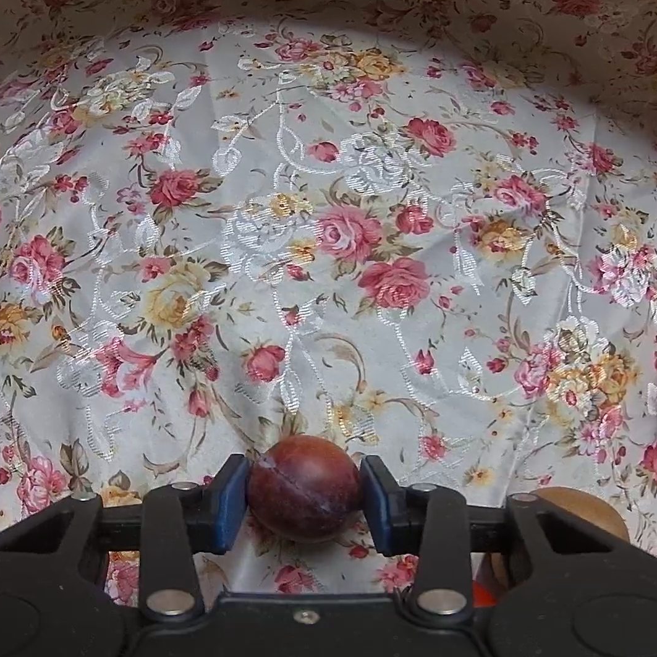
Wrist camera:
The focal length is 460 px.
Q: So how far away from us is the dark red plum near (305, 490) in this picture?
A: Around 13.2 cm.
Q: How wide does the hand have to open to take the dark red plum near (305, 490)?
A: Around 3.4 cm.
